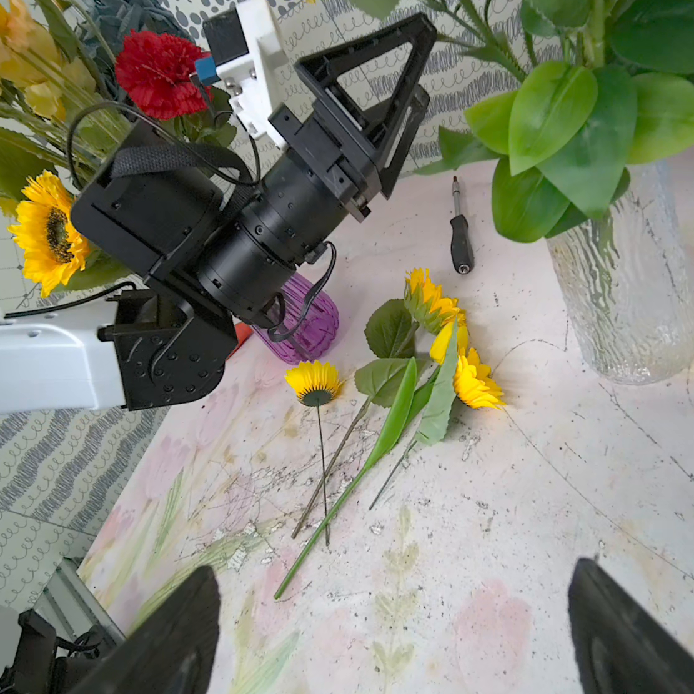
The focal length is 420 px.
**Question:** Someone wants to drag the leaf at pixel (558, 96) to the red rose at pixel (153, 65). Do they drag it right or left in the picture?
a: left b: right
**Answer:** a: left

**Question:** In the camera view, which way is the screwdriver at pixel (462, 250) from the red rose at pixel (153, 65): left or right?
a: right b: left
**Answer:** a: right

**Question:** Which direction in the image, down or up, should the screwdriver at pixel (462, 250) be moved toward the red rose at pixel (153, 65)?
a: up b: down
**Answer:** a: up

